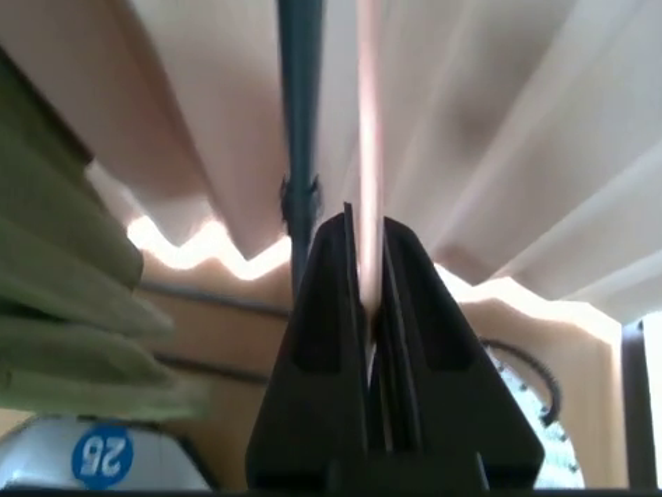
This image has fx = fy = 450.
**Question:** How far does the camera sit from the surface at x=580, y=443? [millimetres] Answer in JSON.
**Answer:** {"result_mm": 1055}

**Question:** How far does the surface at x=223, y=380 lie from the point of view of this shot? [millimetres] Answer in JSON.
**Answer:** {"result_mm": 1026}

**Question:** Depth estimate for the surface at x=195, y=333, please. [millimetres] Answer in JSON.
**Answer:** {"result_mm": 1045}

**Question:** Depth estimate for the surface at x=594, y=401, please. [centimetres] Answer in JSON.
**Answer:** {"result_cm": 108.6}

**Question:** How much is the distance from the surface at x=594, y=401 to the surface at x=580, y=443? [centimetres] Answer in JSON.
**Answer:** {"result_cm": 10.7}

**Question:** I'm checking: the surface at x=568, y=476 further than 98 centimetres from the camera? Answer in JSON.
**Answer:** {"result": false}

